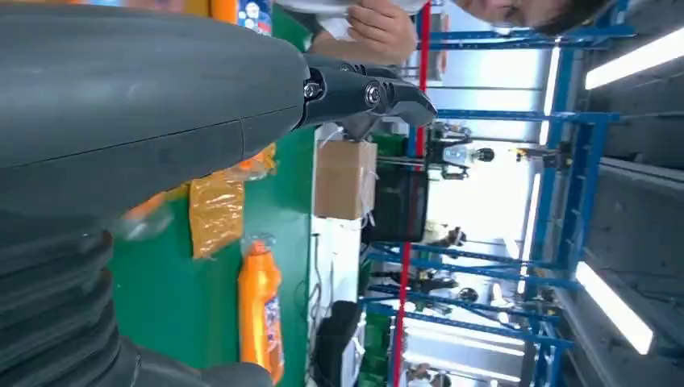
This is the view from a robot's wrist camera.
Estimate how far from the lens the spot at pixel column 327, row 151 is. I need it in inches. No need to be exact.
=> about 34 in
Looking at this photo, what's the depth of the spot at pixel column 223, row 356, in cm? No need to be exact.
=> about 57 cm
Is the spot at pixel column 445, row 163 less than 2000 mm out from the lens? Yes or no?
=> no
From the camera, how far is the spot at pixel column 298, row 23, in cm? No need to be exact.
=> about 73 cm
